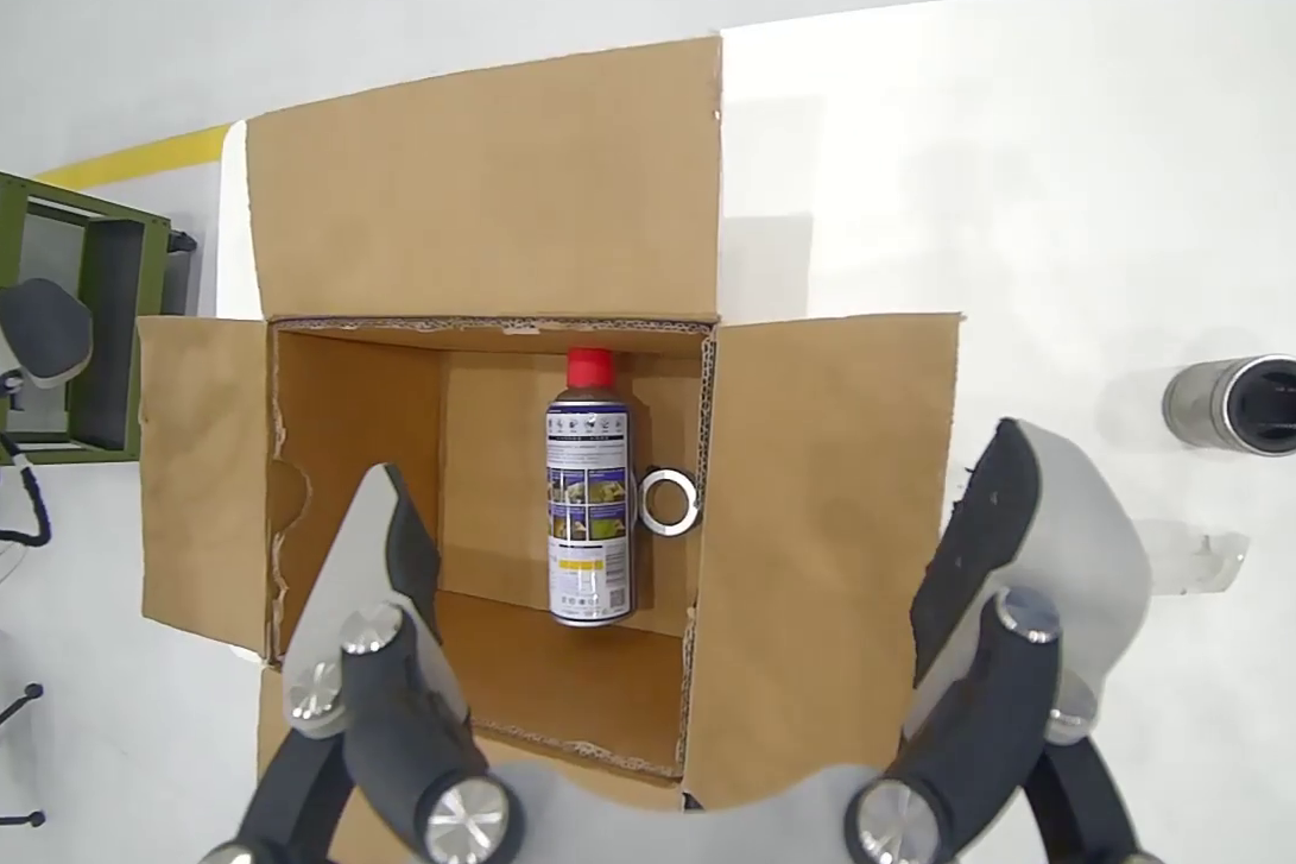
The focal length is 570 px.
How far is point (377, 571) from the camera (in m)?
0.09
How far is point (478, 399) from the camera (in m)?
0.49
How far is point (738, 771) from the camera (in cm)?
24.4
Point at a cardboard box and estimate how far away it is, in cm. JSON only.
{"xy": [460, 228], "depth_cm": 29.3}
